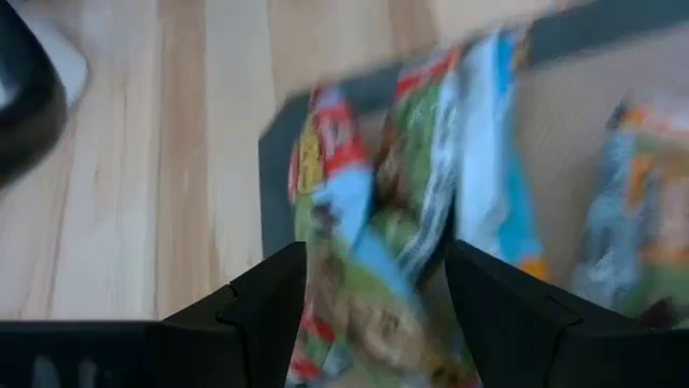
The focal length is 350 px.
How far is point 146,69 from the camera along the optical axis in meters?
0.21

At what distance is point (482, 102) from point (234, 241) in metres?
0.12

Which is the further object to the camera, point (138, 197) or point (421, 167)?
point (138, 197)

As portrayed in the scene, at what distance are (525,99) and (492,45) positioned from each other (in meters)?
0.03

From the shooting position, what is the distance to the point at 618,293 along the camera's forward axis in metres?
0.09

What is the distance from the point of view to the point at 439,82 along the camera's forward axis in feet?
0.38

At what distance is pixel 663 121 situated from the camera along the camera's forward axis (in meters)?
0.10

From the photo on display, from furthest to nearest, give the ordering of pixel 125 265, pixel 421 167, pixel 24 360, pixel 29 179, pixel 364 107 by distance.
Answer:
pixel 29 179 → pixel 125 265 → pixel 364 107 → pixel 421 167 → pixel 24 360

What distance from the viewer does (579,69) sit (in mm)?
125

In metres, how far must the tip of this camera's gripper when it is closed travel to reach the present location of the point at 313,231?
0.02

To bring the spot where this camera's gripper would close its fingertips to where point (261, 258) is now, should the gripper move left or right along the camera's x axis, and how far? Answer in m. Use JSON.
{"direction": "left", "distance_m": 0.048}

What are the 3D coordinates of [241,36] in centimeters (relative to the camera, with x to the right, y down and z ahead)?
(-5.8, -8.9, 19.0)

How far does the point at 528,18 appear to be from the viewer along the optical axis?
137 millimetres

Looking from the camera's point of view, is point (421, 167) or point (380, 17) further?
point (380, 17)

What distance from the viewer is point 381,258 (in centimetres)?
10.5

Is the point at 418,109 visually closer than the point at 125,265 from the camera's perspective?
Yes

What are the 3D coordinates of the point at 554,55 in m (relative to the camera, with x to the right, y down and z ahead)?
(0.078, -0.053, 0.129)

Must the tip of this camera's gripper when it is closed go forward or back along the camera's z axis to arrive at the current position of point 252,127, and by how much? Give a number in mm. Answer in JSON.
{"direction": "forward", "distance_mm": 62}

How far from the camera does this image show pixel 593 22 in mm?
128

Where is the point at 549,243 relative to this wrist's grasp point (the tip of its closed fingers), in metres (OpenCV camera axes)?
(0.057, -0.004, 0.005)

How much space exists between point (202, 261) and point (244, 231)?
0.03 meters

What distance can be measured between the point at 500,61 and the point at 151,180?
0.18 meters

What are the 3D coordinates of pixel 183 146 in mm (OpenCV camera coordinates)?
(-88, -28, 185)

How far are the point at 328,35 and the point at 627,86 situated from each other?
12.4cm

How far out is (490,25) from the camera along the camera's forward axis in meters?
0.14

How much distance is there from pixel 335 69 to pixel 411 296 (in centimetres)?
11.1

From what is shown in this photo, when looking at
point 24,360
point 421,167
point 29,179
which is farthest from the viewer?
point 29,179
